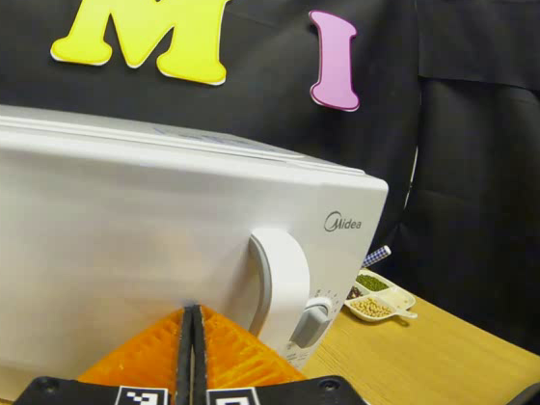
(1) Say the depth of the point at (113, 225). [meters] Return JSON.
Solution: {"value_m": 0.106}
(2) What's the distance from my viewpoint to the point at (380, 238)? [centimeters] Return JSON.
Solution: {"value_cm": 96.0}
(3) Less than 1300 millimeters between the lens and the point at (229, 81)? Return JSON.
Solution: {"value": true}
